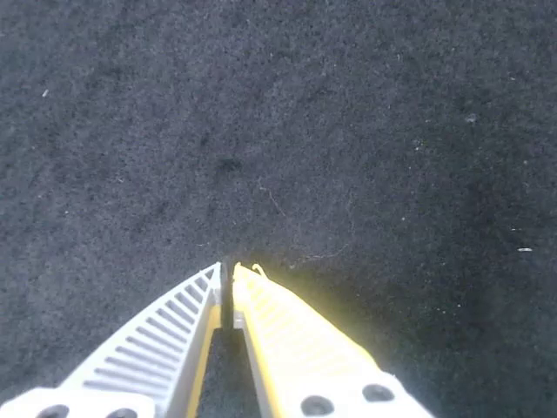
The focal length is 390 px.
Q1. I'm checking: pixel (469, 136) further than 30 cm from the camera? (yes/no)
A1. No.

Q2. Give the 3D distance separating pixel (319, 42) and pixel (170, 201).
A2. 7.9 cm.

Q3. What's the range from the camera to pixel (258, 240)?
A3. 13.9 cm.

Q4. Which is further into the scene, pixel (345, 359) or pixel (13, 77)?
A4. Pixel (13, 77).

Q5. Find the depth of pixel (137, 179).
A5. 14.0 cm.

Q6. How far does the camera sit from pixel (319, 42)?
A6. 14.5 cm.

